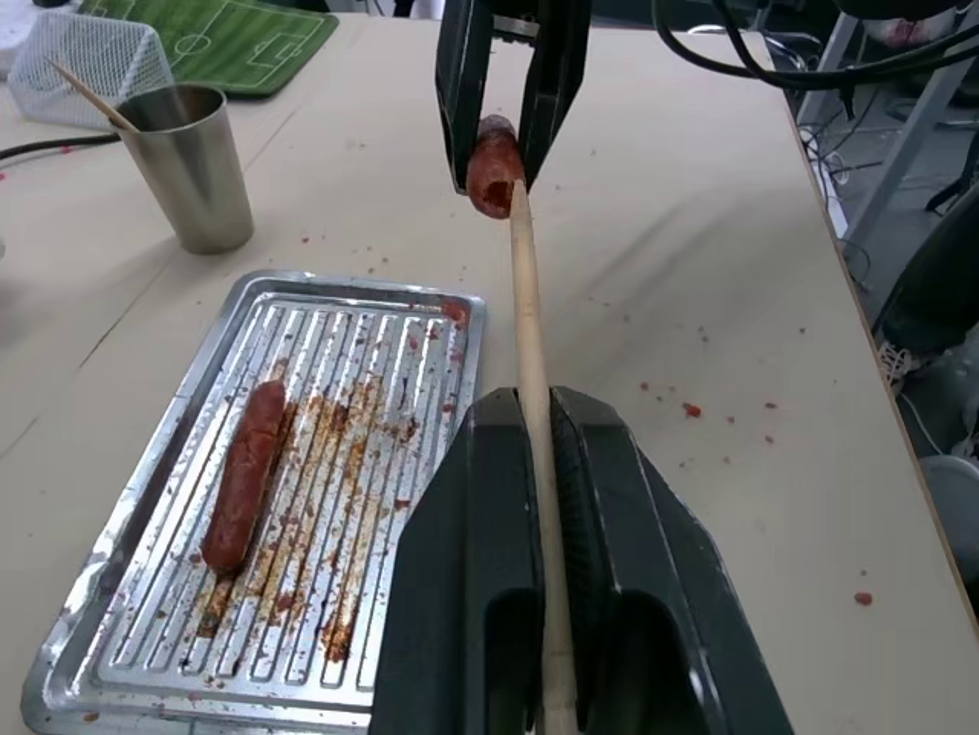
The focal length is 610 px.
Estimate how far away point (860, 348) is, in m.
0.317
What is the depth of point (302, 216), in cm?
41.0
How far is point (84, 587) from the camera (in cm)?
22.3
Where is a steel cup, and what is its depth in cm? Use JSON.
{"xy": [191, 167], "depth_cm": 34.3}
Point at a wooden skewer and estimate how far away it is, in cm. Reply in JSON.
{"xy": [526, 323], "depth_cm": 11.2}
